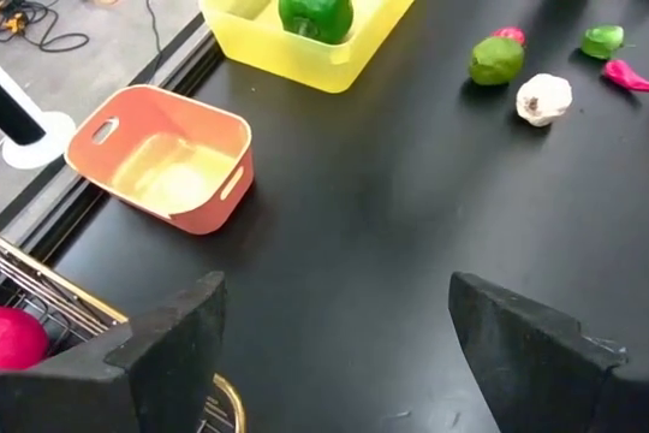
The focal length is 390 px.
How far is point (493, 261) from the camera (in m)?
0.310
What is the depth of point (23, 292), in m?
0.335
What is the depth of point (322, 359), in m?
0.287
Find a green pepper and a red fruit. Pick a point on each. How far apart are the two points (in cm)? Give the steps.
Green pepper: pixel (316, 18), depth ≈ 40.5 cm
Red fruit: pixel (508, 31), depth ≈ 39.7 cm
Gap in the image plane ≈ 19.9 cm
Depth gap = 40.5 − 39.7 = 0.8 cm
Total distance = √(gap in the image plane² + depth gap²) = √(19.9² + 0.8²) = 19.9 cm
